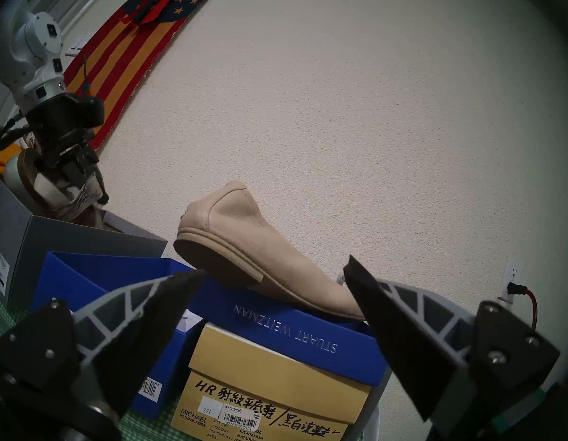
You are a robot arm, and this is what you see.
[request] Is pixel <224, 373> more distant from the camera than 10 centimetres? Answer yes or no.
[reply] Yes.
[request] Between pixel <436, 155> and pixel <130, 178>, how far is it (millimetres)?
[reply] Around 774 millimetres, point to point.
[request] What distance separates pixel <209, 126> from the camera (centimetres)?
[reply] Close to 55.8 centimetres.
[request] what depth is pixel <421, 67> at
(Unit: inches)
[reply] It's 23.0 inches away.
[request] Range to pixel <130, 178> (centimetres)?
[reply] Maybe 54.0 centimetres.
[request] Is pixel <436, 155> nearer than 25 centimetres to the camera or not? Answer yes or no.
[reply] No.
